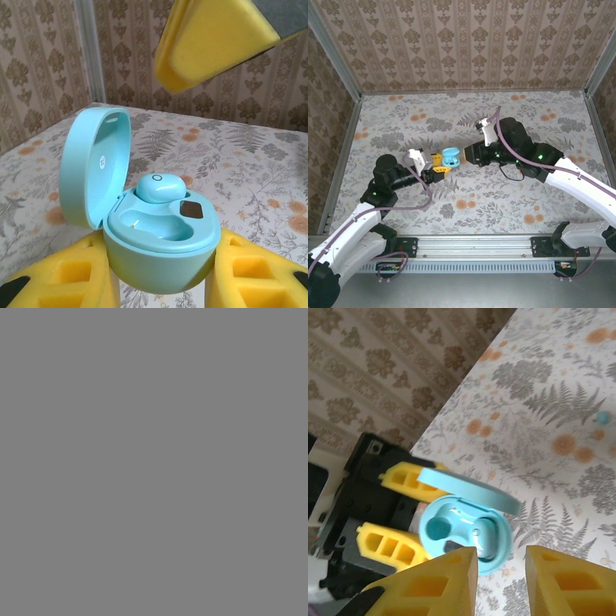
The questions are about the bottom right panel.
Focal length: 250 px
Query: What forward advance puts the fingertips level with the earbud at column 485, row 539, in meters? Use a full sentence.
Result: Along the tool axis, the earbud at column 485, row 539 sits beyond the tool tip by 0.037 meters.
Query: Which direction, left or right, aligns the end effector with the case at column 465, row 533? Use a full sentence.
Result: To reach the case at column 465, row 533, the hand has to go left.
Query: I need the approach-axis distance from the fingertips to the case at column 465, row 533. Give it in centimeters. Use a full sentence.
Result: The axial distance from the jaws to the case at column 465, row 533 is 4.7 centimeters.
